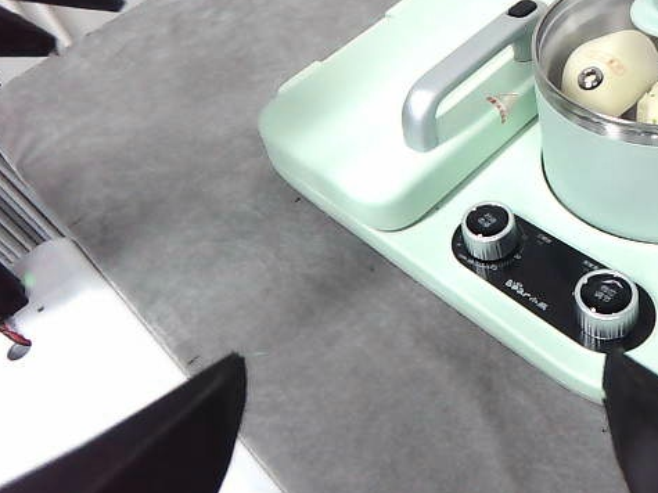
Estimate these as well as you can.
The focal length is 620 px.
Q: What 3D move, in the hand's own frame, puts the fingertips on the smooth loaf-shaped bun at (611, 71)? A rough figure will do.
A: It's 107 millimeters to the right, 23 millimeters up and 262 millimeters forward.
